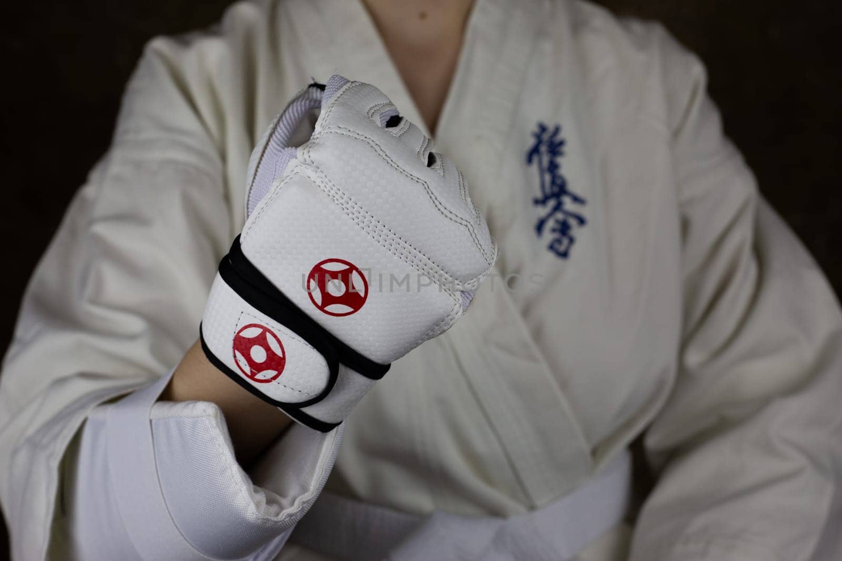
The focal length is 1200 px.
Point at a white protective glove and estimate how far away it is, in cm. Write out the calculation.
Location: (342, 255)
Endpoints: (281, 409), (395, 109)
Span in the image = sqrt((395 - 281)**2 + (409 - 109)**2) = 321 px
Physical span ~ 15.0 cm
Distance = focal length * physical span / span in the image = 1200 * 15.0 / 321 = 56.1 cm
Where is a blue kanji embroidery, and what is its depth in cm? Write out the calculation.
Location: (555, 193)
Endpoints: (543, 123), (565, 258)
Span in the image = sqrt((565 - 543)**2 + (258 - 123)**2) = 137 px
Physical span ~ 9.1 cm
Distance = focal length * physical span / span in the image = 1200 * 9.1 / 137 = 79.7 cm
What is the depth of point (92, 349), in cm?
69.7
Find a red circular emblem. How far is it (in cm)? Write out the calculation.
Location: (337, 287)
Endpoints: (310, 273), (364, 302)
Span in the image = sqrt((364 - 310)**2 + (302 - 273)**2) = 61 px
Physical span ~ 2.9 cm
Distance = focal length * physical span / span in the image = 1200 * 2.9 / 61 = 57.0 cm
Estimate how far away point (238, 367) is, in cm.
56.9
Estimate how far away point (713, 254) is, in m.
0.856
